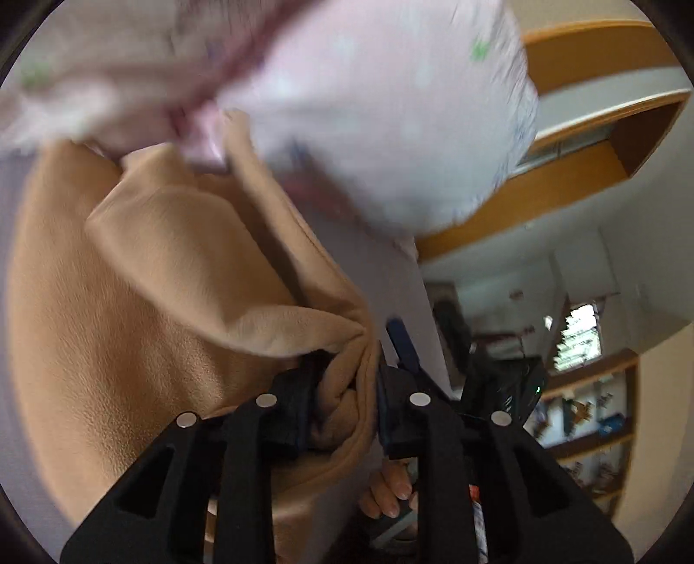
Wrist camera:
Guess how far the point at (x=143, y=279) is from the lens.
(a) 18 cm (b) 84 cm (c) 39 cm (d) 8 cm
d
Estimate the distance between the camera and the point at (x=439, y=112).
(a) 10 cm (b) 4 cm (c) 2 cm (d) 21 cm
d
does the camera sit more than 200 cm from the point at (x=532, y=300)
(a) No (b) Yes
b
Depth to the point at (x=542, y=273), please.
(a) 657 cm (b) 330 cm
b
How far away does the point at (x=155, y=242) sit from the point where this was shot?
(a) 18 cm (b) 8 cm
b
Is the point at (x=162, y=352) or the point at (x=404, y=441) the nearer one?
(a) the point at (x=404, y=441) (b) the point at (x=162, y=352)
a
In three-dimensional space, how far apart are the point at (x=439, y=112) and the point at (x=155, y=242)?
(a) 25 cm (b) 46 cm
a
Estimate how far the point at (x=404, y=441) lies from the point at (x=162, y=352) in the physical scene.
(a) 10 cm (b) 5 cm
a
